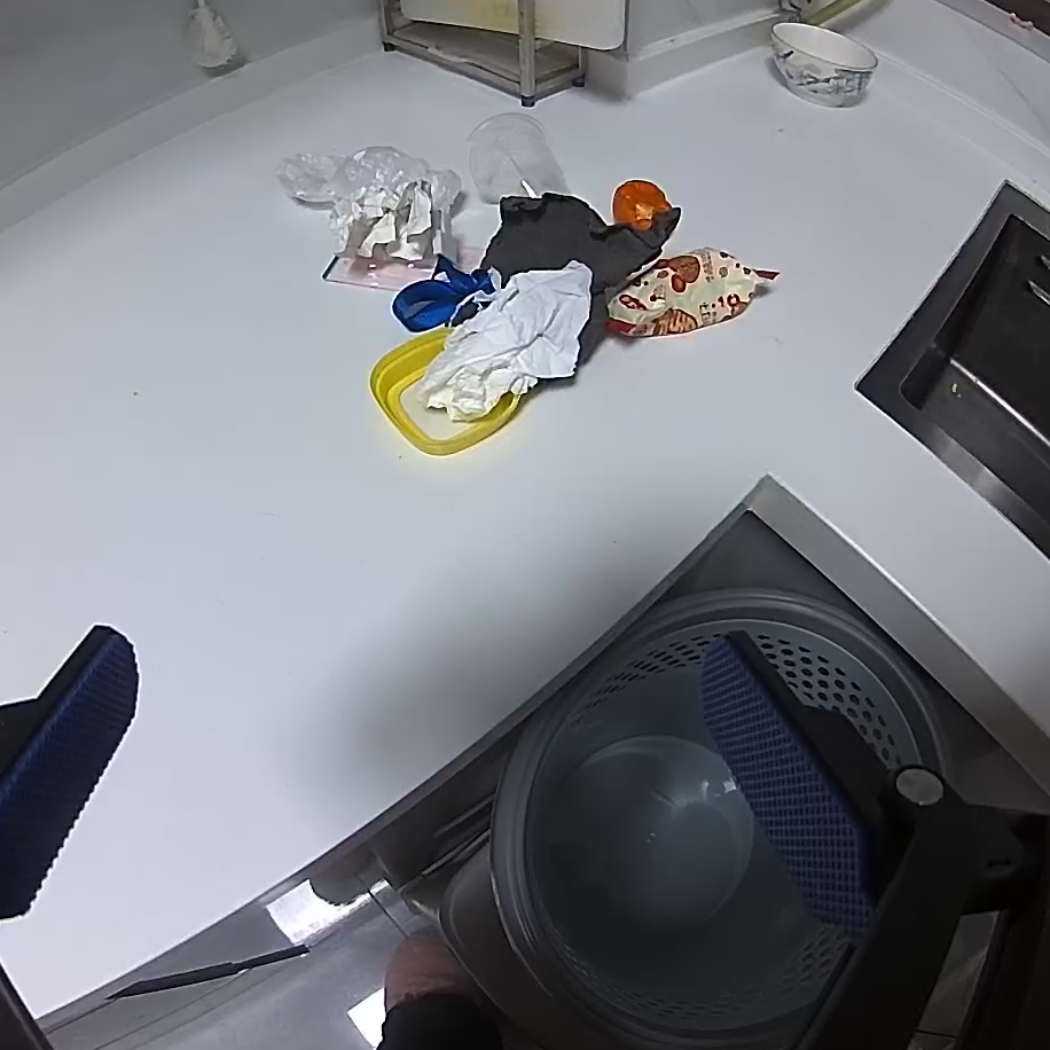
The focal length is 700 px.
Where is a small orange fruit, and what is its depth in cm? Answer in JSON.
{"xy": [626, 204], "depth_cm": 43.7}
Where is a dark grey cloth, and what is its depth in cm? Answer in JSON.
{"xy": [549, 229], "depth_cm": 39.4}
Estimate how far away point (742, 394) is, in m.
0.366
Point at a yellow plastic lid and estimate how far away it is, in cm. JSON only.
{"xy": [397, 375], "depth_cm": 38.0}
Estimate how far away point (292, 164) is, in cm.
49.6
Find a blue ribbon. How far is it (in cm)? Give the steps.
Pixel: (429, 302)
Edges: (399, 320), (467, 273)
Span in pixels = √((467 - 399)² + (320 - 273)²) = 83 px
Physical span ≈ 4.9 cm
Depth = focal length × physical span / span in pixels = 700 × 4.9 / 83 = 41.3 cm
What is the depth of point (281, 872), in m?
0.241
